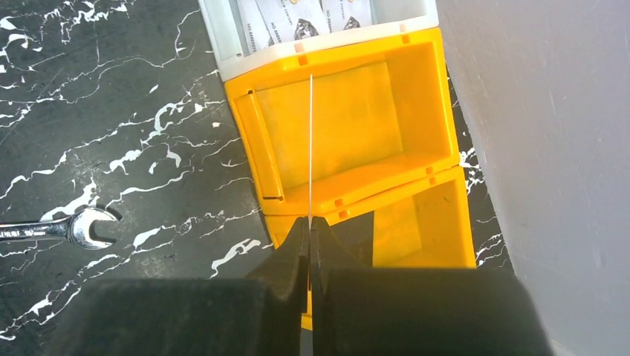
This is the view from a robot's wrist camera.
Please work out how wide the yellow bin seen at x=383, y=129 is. Just about 11.9 cm.
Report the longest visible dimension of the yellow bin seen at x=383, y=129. It comes to about 18.2 cm.
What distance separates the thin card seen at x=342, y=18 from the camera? 31.0 cm from the camera.
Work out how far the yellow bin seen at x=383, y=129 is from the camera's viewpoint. 34.7 cm or so.
